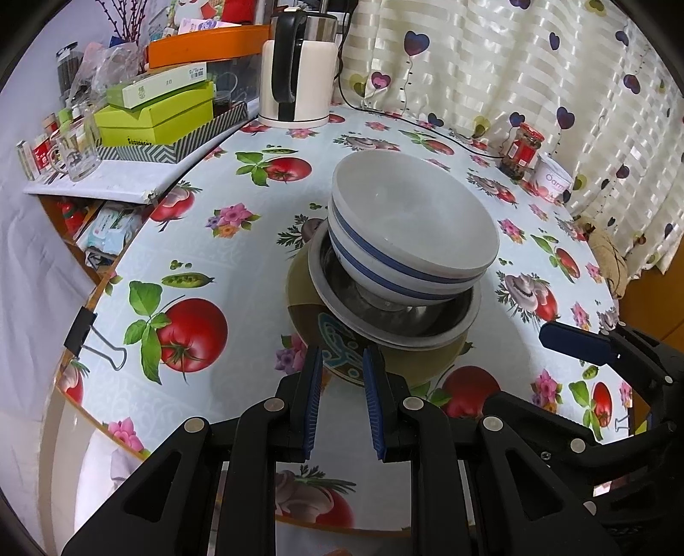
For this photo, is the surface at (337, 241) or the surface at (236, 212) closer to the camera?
The surface at (337, 241).
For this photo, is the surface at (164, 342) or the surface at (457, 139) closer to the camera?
The surface at (164, 342).
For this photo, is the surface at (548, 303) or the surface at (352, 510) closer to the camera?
The surface at (352, 510).
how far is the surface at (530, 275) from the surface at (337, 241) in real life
0.302 m.
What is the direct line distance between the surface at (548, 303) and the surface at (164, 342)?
0.432 m.
